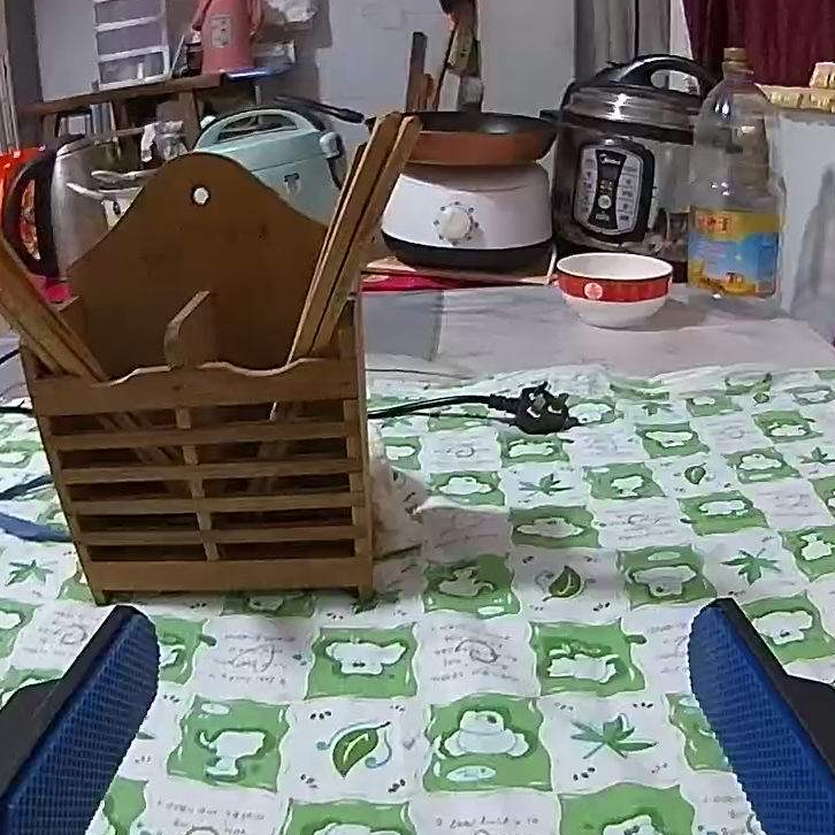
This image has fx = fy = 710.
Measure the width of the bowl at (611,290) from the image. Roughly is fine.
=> around 11 cm
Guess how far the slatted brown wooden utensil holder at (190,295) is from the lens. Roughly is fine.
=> around 31 cm
